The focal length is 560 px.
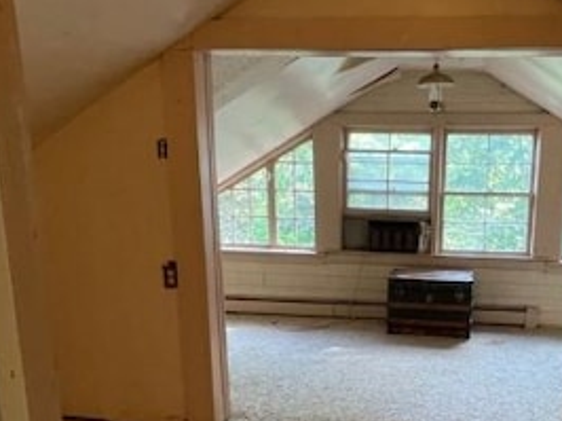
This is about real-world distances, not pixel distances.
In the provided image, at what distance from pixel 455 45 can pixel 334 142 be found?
318 cm

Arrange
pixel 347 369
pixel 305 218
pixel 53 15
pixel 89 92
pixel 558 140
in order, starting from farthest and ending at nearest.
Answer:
pixel 305 218 → pixel 558 140 → pixel 347 369 → pixel 89 92 → pixel 53 15

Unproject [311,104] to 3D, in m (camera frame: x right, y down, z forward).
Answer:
(0.32, -0.88, 5.11)

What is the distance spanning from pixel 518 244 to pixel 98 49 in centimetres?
389

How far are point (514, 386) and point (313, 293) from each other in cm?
251

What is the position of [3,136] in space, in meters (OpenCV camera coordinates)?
(-0.21, -0.05, 0.52)

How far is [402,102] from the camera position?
5224mm

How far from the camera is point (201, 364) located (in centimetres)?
294

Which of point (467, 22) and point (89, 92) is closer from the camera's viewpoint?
point (467, 22)

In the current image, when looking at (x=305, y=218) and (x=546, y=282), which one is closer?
(x=546, y=282)

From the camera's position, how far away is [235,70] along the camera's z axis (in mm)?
3756

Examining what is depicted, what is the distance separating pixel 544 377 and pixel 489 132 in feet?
7.91

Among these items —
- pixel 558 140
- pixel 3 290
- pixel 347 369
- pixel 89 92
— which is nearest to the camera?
pixel 3 290

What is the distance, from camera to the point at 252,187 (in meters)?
5.91

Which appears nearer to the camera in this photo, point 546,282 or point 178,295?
point 178,295

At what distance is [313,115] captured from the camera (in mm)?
5337

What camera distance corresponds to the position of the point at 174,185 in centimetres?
286

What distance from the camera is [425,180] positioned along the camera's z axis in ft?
17.2

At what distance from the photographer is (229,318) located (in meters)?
5.58

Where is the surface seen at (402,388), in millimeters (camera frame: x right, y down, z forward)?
(782, 1141, 3439)

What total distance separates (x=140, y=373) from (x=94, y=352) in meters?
0.27

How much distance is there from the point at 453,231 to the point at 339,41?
318 cm

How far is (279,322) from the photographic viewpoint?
5.39 m
